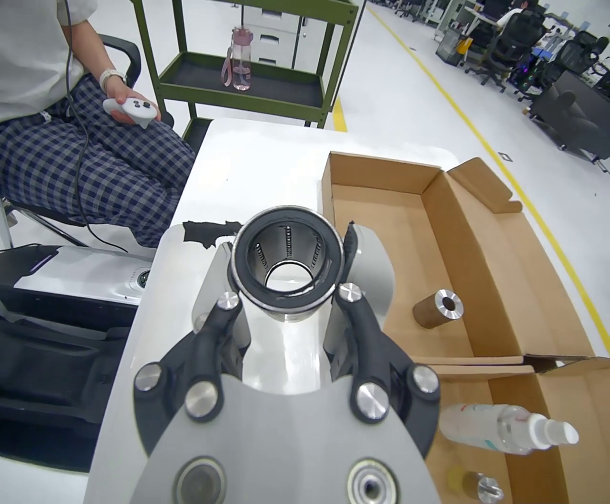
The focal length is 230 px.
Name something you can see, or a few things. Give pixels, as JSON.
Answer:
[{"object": "bearing", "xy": [305, 248]}, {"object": "black end ring", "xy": [286, 224]}]

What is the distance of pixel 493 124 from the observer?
88.88 inches

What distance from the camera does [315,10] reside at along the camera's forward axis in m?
0.63

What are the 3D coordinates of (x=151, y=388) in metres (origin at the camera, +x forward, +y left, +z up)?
(0.064, 0.042, -0.042)

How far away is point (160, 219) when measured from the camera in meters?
0.50

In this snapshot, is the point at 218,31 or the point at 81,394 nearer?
the point at 81,394

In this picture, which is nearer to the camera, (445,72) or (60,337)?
(60,337)

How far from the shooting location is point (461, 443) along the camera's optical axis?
24.0 centimetres

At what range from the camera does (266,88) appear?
988mm

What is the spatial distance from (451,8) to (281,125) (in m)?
5.48

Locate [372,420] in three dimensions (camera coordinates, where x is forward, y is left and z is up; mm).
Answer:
(53, -19, -42)

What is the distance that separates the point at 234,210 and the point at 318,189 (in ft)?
0.52

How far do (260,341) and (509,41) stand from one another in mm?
4961

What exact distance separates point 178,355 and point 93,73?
741mm

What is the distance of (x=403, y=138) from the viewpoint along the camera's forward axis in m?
1.76

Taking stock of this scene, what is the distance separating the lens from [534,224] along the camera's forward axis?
144.6 centimetres

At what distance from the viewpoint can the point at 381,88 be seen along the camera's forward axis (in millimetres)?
2232

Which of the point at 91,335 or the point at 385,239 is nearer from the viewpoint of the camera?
the point at 385,239
